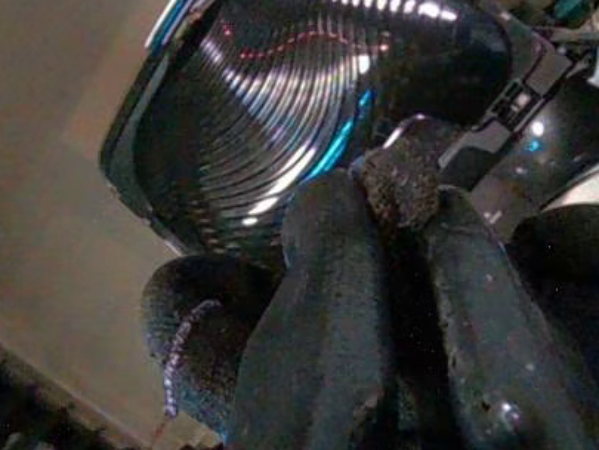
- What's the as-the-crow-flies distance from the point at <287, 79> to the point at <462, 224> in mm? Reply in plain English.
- roughly 615 millimetres
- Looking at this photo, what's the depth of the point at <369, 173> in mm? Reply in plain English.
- 88 millimetres from the camera.
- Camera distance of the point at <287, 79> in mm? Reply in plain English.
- Estimated at 670 millimetres.
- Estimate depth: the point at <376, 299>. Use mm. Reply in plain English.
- Close to 66 millimetres.
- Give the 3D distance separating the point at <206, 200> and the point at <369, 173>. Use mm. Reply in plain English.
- They're about 655 millimetres apart.
